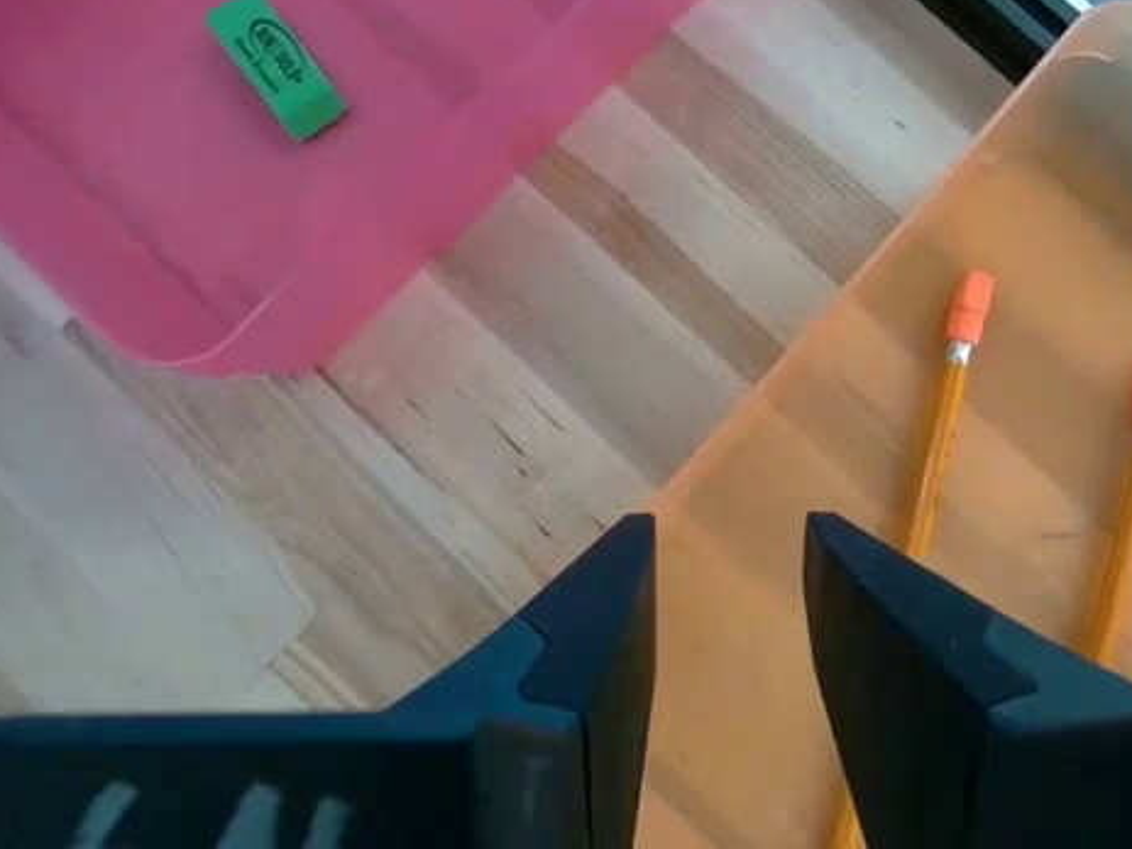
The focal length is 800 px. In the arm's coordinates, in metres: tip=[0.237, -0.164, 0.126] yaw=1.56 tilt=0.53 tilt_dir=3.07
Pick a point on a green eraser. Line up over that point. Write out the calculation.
Green eraser: pixel (270, 67)
Where the gripper would land: (684, 545)
Gap right in the image ≈ -0.133 m
Gap up in the image ≈ 0.147 m
Image right, in the arm's axes = (cos(yaw), sin(yaw)) = (cos(1.56), sin(1.56)) = (0.011, 1.000)
Image up, in the arm's axes = (-sin(yaw), cos(yaw)) = (-1.000, 0.011)
Move = gap right × image right + gap up × image up = -0.133 × (0.011, 1.000) + 0.147 × (-1.000, 0.011) = (-0.148, -0.131) m
Goal = tip + move = (0.237, -0.164) + (-0.148, -0.131) = (0.089, -0.295) m
Length of the move = √((-0.148)² + (-0.131)²) = 0.198 m
Lined up before moving (within 0.02 m)? 0.198 ≥ 0.02, so no
